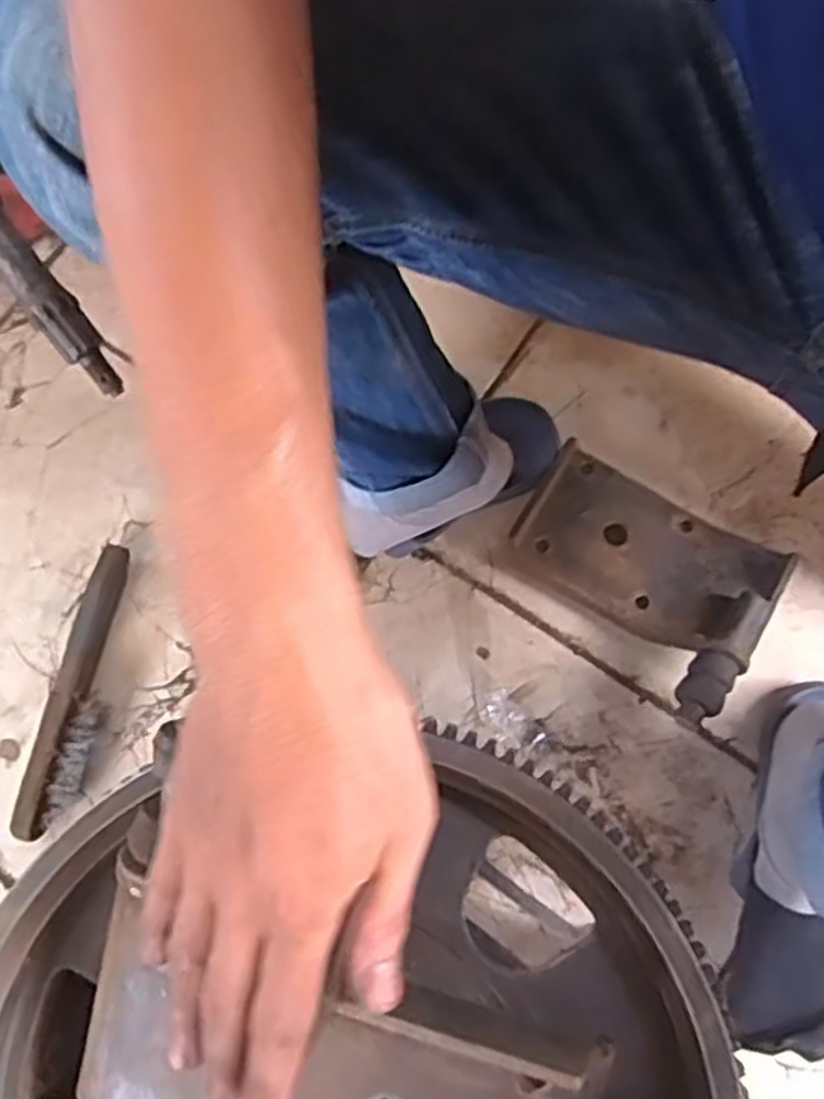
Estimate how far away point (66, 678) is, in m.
0.692
